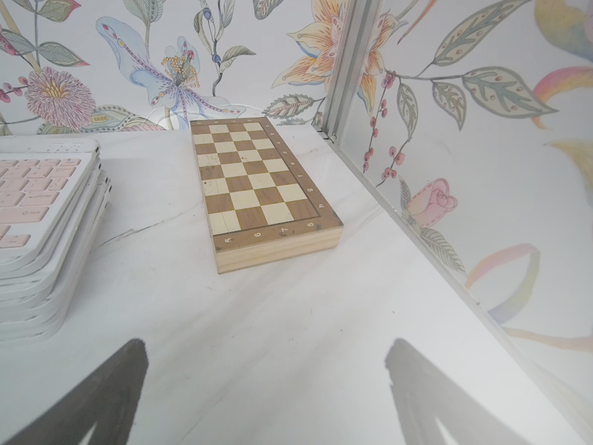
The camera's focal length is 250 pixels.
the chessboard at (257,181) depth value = 27.6 centimeters.
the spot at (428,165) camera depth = 35.5 centimeters.
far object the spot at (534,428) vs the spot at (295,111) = The spot at (295,111).
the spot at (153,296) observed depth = 19.1 centimeters.
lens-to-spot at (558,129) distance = 23.9 centimeters.
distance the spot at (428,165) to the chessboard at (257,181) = 23.5 centimeters.
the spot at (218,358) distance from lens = 17.1 centimeters.
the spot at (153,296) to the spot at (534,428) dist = 27.5 centimeters.
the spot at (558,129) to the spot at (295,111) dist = 36.4 centimeters.
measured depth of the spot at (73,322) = 16.5 centimeters.
